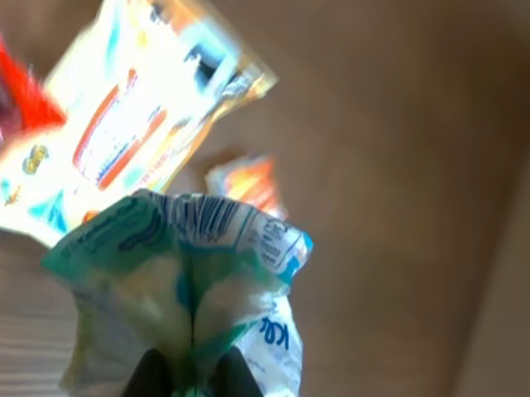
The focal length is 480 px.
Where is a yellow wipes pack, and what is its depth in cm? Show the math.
Location: (156, 70)
Edge pixels: (50, 74), (183, 165)
Apparent span = √((183 − 50)² + (165 − 74)²) = 161 px
Real span ≈ 11.3 cm
Depth = focal length × real span ÷ apparent span = 480 × 11.3 ÷ 161 = 33.7 cm
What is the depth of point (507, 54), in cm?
72.2
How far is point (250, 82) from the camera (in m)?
0.354
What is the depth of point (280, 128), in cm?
45.9
